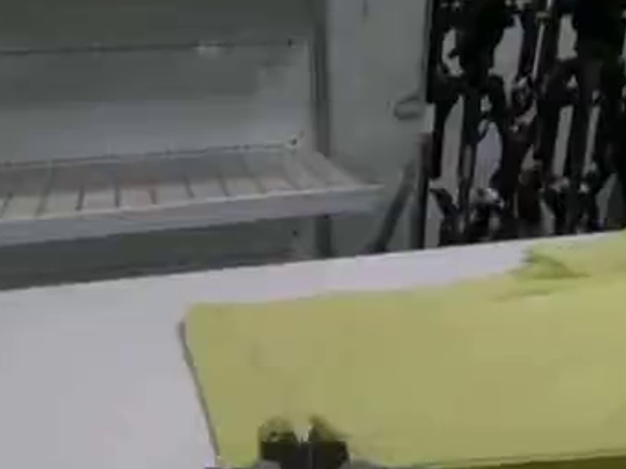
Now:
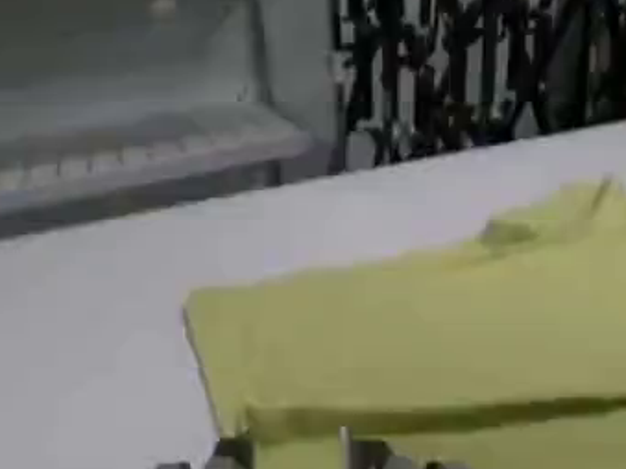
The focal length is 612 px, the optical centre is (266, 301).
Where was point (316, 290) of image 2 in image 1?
[469, 448]
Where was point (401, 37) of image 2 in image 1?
[486, 91]
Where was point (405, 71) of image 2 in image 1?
[490, 128]
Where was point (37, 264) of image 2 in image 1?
[26, 338]
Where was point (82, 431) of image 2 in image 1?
out of view
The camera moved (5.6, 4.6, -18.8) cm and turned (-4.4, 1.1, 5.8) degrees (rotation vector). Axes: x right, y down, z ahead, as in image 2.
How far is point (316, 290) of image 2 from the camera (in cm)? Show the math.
In image 1: (469, 448)
Lens distortion: small
Corrected for the turn = (469, 448) rotated by (4.4, -1.1, -5.8) degrees = (464, 378)
Parallax in x = 464 - 316 = 148 px
Pixels from centre = 464 - 266 = 198 px
Depth = (focal length * move right - pixels from centre * move ahead) / parallax = (612 * 5.6 - 198 * (-18.8)) / 148 = (3427.2 - (-3722.4)) / 148 = 7149.6 / 148 = 48.3 cm
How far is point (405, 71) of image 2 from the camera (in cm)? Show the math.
In image 1: (490, 128)
Lens distortion: small
Corrected for the turn = (490, 128) rotated by (4.4, -1.1, -5.8) degrees = (461, 56)
Parallax in x = 461 - 405 = 56 px
Pixels from centre = 461 - 266 = 195 px
Depth = (focal length * move right - pixels from centre * move ahead) / parallax = (612 * 5.6 - 195 * (-18.8)) / 56 = (3427.2 - (-3666)) / 56 = 7093.2 / 56 = 126.7 cm
